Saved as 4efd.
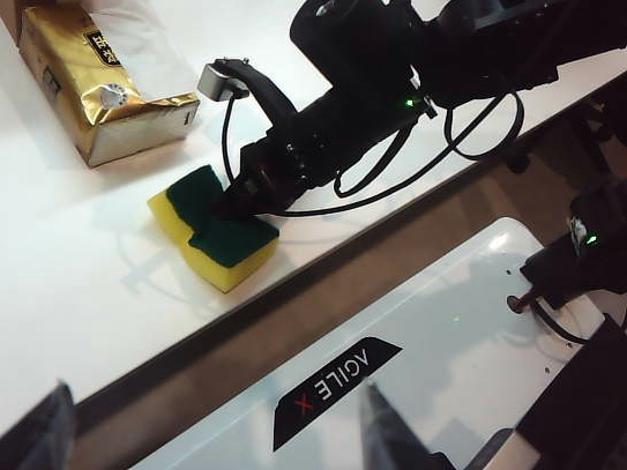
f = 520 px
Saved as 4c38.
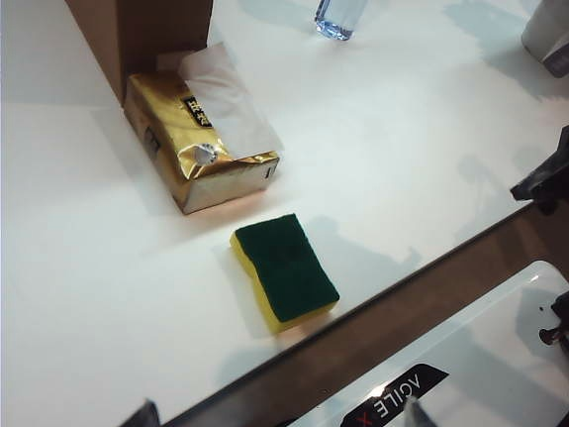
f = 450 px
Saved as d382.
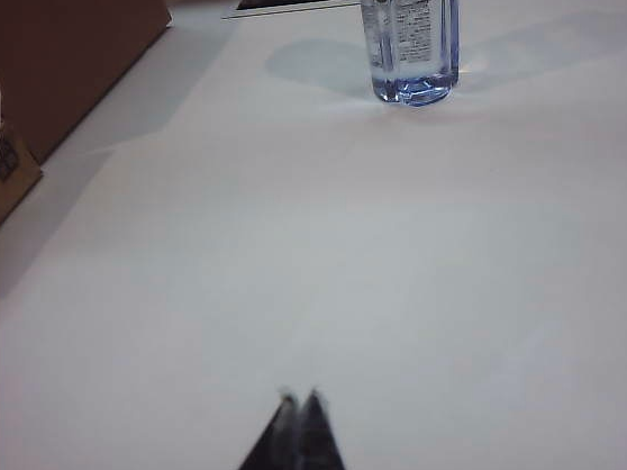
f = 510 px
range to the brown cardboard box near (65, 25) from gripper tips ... 40.3 centimeters.
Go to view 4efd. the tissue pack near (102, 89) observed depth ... 42.2 centimeters.
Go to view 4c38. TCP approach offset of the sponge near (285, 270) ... 29.6 centimeters.
